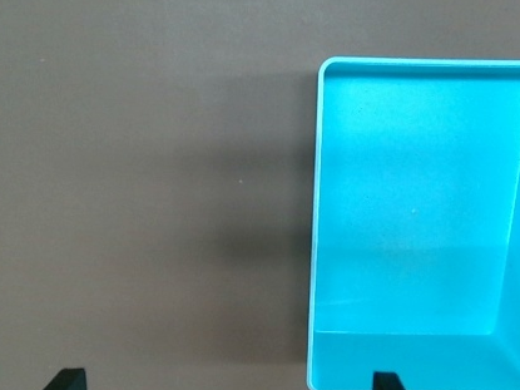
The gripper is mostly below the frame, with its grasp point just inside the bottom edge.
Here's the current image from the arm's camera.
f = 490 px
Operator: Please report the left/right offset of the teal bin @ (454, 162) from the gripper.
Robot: That's 216mm to the right.
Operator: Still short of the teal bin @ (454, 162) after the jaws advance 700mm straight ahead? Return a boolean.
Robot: false
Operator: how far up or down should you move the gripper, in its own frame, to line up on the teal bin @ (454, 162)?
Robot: Approximately 67mm up.
